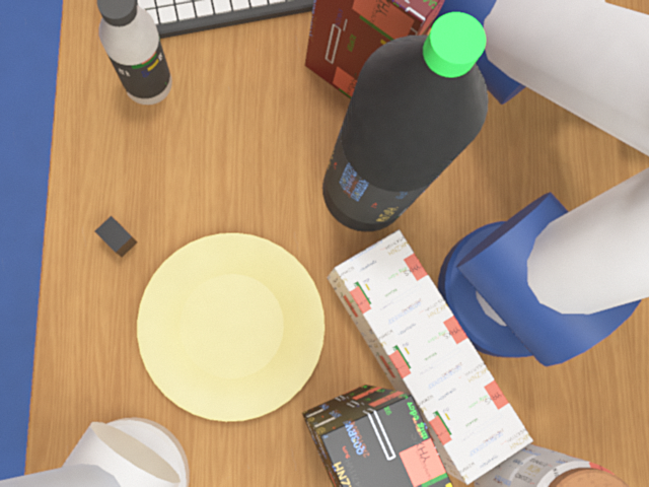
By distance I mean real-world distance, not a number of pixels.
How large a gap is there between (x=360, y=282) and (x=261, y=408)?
0.151m

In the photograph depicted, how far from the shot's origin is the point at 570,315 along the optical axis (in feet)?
1.660

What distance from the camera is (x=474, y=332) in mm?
606

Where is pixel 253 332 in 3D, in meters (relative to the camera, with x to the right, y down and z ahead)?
(-0.069, 0.085, 0.616)

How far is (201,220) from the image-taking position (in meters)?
0.635

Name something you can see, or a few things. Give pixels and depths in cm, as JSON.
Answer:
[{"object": "plate", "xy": [230, 327], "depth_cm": 61.5}, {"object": "block", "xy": [116, 236], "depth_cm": 59.4}, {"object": "bottle", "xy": [135, 50], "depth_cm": 54.4}, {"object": "box", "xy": [429, 357], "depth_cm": 56.3}]

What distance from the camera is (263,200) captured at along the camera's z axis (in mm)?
645

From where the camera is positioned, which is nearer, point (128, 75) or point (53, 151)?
point (128, 75)

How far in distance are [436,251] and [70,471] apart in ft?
1.301

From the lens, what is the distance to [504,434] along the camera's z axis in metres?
0.558

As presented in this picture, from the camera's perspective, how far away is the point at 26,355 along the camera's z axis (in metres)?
1.366

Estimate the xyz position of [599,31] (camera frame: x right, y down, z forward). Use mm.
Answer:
(179, -138, 432)

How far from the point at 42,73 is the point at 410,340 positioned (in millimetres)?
1276

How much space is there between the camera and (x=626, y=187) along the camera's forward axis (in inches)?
16.38

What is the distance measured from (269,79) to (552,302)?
35.7 cm

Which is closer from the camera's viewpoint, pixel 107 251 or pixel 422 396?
pixel 422 396

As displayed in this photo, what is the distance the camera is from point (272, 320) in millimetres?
620
